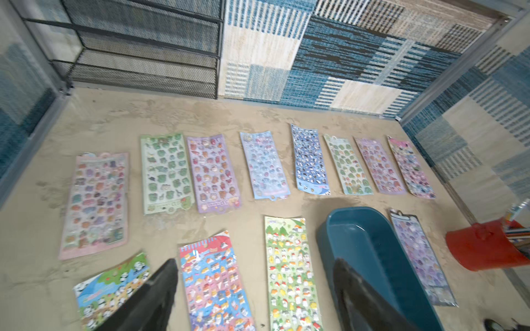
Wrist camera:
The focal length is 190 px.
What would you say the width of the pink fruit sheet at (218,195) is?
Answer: About 9.5 cm
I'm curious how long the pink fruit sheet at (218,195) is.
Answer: About 19.7 cm
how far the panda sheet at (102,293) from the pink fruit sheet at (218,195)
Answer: About 23.3 cm
